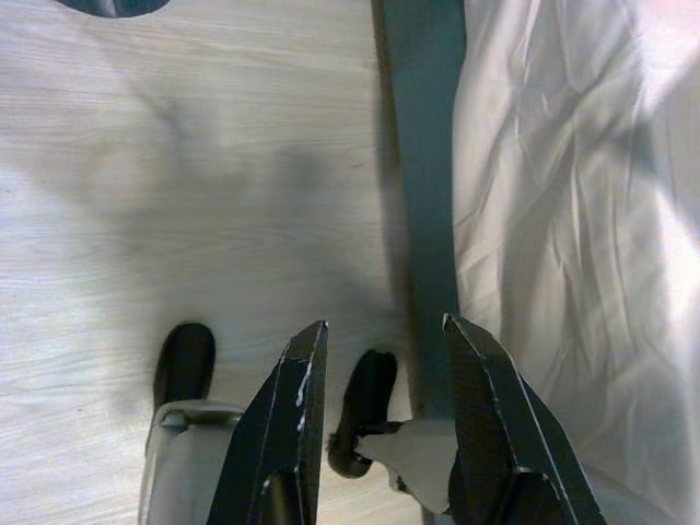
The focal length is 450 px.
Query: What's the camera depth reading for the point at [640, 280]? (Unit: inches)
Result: 12.3
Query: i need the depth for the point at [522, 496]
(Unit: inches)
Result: 2.7
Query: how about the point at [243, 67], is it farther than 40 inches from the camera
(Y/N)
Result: N
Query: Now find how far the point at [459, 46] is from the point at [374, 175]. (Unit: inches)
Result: 9.5
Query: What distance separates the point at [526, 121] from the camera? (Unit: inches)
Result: 16.1
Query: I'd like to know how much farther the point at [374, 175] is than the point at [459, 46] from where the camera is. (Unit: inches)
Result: 7.5
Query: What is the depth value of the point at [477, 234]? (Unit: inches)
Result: 18.5
